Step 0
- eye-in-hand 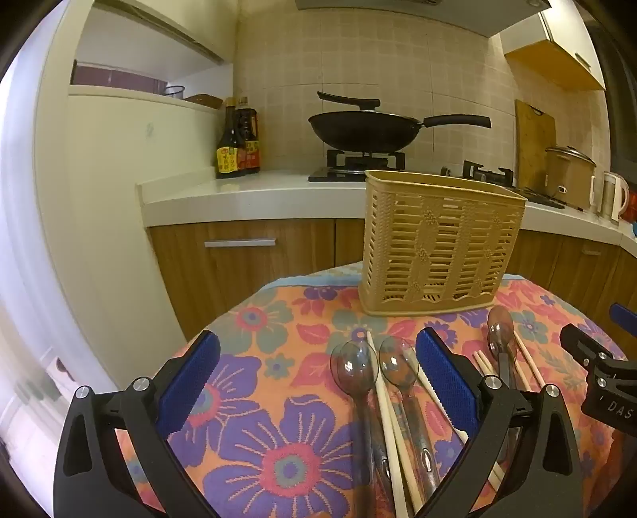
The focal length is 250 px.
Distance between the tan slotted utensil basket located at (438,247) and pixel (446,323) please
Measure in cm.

roughly 8.9 centimetres

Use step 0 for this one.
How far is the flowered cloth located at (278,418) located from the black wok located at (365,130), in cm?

roughly 58.1 centimetres

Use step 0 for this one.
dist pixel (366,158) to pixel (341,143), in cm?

roughly 8.3 centimetres

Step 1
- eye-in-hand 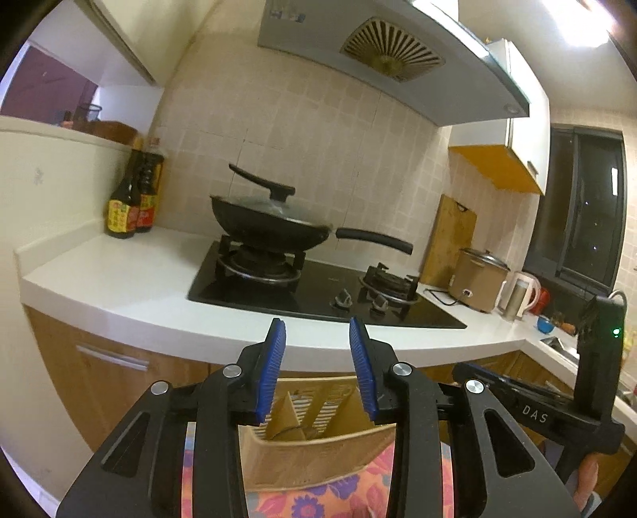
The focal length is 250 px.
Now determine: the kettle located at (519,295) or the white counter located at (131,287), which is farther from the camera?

the kettle

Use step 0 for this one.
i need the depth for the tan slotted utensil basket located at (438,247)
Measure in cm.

roughly 22.1 centimetres

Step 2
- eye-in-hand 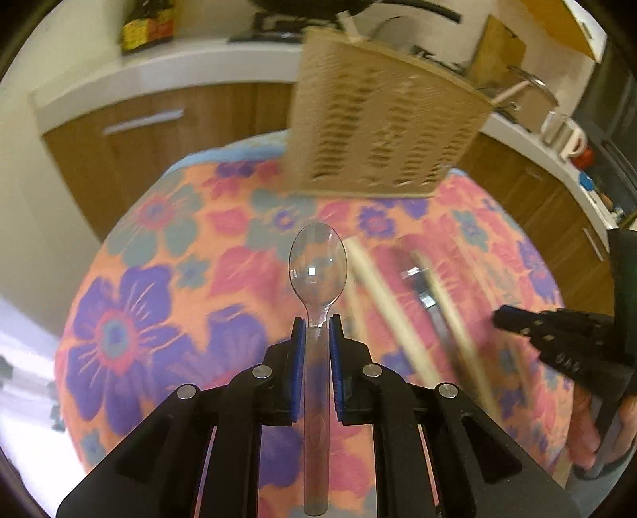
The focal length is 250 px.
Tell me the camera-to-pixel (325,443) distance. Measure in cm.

roughly 10.2 centimetres

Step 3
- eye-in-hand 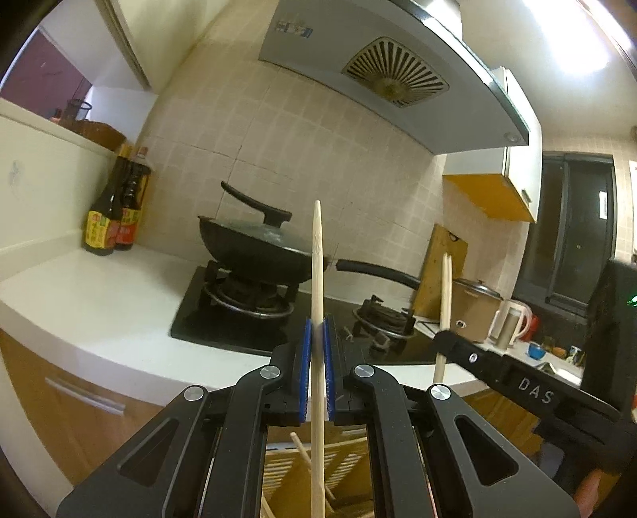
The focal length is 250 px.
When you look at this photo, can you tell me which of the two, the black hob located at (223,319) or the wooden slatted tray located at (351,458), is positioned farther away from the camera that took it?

the black hob

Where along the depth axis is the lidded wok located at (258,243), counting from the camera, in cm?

roughly 40.7 centimetres

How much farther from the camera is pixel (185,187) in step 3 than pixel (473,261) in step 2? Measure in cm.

45.3 centimetres

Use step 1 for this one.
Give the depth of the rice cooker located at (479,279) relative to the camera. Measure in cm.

roughly 86.6 centimetres

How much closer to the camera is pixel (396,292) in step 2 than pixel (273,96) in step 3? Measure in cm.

52.0 centimetres

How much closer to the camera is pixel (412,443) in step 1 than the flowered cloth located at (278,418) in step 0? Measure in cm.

10.9 centimetres

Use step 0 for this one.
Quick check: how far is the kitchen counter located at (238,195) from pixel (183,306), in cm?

roughly 32.5 centimetres

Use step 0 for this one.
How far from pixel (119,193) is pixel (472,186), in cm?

roughly 58.2 centimetres

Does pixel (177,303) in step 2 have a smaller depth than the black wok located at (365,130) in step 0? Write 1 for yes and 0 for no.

1

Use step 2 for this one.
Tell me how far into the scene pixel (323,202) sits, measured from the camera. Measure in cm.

roughly 22.3 centimetres

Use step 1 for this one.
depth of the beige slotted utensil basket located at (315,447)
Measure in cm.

roughly 16.0 centimetres

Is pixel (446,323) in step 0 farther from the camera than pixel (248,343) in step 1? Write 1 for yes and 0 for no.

0

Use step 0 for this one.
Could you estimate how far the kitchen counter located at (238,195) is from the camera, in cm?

roughly 39.0 centimetres

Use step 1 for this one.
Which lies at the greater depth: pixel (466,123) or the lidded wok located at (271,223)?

pixel (466,123)

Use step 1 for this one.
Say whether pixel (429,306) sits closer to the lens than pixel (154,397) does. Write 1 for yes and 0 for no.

0

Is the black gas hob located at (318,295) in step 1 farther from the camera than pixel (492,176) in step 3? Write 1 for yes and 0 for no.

0

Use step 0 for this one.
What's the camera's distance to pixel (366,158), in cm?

roughly 61.5 centimetres

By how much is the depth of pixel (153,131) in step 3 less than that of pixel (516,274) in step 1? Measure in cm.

33.9 centimetres

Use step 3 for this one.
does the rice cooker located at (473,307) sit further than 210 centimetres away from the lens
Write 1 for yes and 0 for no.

0

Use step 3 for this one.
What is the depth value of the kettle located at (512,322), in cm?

roughly 84.4 centimetres

